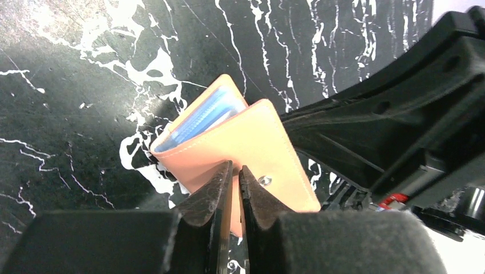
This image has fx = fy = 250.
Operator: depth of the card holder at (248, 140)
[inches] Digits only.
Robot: 5.6
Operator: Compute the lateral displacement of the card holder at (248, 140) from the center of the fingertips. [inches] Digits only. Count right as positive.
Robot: 0.3
